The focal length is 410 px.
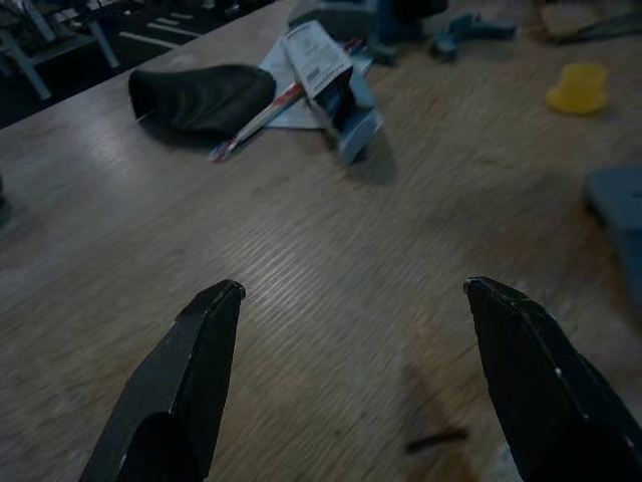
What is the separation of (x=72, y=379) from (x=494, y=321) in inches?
5.86

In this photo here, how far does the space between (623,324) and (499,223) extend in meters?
0.06

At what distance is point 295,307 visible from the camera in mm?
160

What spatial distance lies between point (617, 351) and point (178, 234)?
185 mm

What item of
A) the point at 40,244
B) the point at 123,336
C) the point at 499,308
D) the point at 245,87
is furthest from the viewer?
the point at 245,87

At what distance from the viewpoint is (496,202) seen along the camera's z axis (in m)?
0.18

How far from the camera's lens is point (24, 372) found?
159 mm

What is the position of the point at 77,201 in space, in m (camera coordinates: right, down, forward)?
(-0.147, -0.023, 0.243)

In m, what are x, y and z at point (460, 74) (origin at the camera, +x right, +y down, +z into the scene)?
(0.094, -0.113, 0.281)

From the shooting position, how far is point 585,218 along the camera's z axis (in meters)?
0.17

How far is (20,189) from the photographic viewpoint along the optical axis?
0.869 ft

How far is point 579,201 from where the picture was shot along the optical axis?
177 millimetres

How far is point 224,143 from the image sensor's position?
26.4 cm

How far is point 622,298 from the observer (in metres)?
0.14

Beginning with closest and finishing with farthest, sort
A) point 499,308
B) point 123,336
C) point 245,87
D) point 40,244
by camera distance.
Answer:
1. point 499,308
2. point 123,336
3. point 40,244
4. point 245,87

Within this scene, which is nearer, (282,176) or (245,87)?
(282,176)

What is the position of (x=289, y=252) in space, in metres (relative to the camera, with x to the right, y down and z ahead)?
(-0.015, 0.006, 0.182)

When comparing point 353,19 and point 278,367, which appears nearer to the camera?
point 278,367

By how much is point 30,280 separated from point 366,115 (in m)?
0.19

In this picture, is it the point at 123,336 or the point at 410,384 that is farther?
the point at 123,336

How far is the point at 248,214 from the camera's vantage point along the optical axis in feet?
0.68

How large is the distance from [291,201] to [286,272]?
4.9 cm

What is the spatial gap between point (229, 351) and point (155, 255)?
4.64 inches
